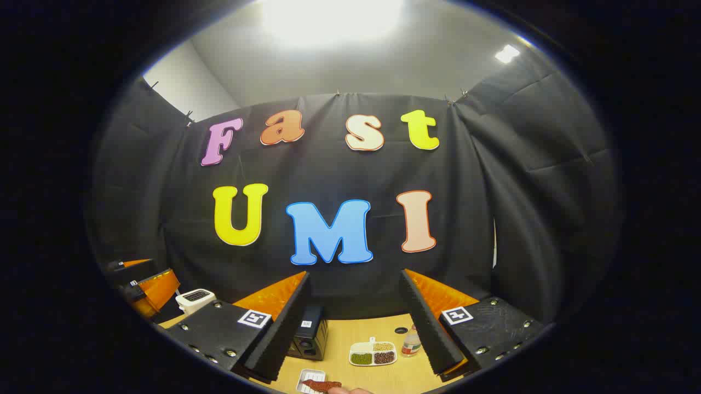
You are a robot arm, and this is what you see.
In this image, the depth of the spot at pixel (434, 123) is roughly 828mm.
Of the spot at pixel (463, 129) and the spot at pixel (484, 119), nearest the camera position is the spot at pixel (484, 119).
In the depth comparison of the spot at pixel (224, 241) and the spot at pixel (411, 114), the closer one is the spot at pixel (224, 241).
The camera sees the spot at pixel (495, 169) at a depth of 594mm.
From the viewpoint of this photo, the spot at pixel (362, 167) is 766mm away.
